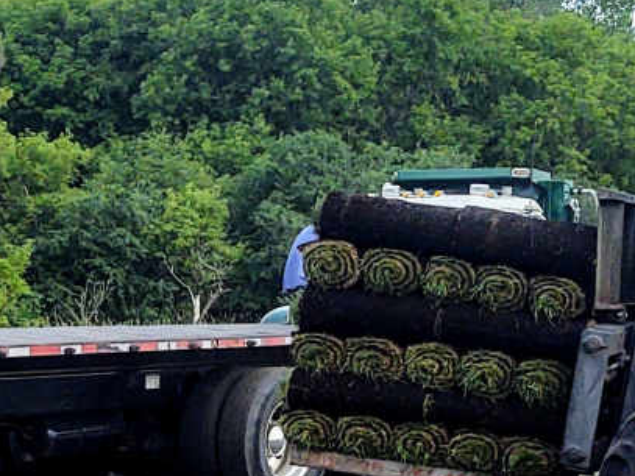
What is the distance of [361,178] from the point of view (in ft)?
130

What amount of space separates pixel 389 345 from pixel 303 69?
39.3 m

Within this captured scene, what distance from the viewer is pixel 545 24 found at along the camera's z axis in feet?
188

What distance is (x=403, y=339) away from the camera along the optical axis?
28.9 ft

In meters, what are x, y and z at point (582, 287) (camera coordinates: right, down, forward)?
(1.10, 0.21, 8.61)

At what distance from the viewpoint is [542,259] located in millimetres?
8665

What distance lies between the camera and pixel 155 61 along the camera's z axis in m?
47.3

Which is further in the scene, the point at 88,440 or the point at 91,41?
the point at 91,41

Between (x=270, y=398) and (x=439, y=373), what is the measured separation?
396 cm

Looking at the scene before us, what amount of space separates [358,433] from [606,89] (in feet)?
154

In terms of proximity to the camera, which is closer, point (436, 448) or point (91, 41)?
point (436, 448)

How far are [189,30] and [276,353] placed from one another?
34443mm

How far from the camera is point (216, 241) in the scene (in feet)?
119

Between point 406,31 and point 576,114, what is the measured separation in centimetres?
489

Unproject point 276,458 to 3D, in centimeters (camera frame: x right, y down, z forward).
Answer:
(-25, 134, 1259)

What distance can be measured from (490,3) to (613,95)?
562 centimetres

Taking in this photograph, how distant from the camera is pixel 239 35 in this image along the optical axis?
47190 mm

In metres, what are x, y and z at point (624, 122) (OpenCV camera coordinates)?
(7.98, -3.00, 54.21)

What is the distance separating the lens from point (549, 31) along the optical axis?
57.2 metres

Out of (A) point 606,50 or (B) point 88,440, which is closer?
(B) point 88,440

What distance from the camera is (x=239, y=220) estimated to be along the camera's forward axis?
39.6 m

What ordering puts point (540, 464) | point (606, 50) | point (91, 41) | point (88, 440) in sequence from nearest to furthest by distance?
point (540, 464) → point (88, 440) → point (91, 41) → point (606, 50)

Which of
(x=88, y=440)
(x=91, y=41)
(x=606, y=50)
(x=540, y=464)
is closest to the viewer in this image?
(x=540, y=464)
